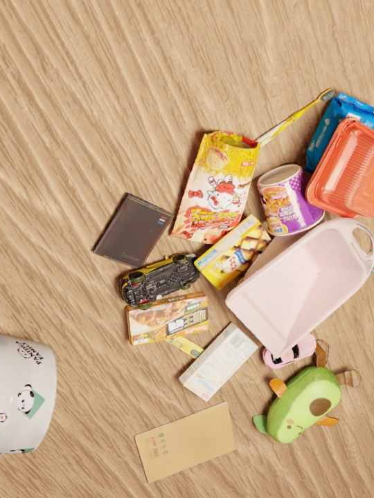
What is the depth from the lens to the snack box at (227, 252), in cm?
117.0
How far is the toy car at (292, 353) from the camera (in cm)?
133.5
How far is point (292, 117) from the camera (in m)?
1.109
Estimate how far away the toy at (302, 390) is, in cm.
139.5
